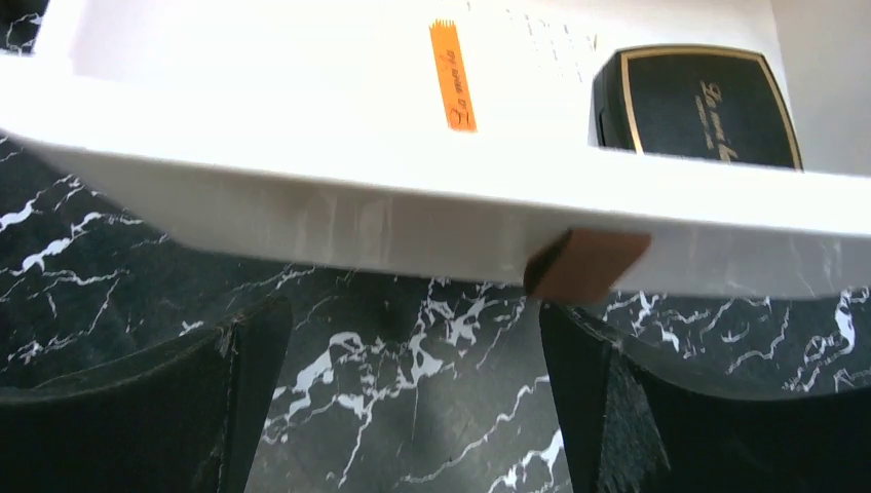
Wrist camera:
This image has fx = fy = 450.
* **the black compact at column 698, row 108 approach-axis distance ahead of gripper:** 2.1 in
* **the black compact at column 698, row 108 offset left or right of the gripper:** Right: 3.9 in
